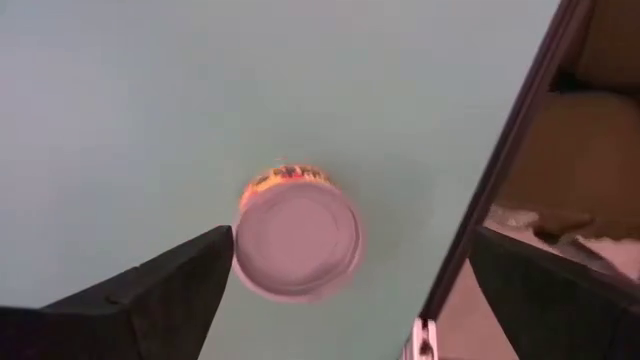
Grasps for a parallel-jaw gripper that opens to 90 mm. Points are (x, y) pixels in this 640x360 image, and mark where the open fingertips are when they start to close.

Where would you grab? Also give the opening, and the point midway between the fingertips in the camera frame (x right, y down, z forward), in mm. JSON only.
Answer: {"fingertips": [[217, 252], [367, 202]], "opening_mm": 86, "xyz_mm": [-16, 24, 178]}

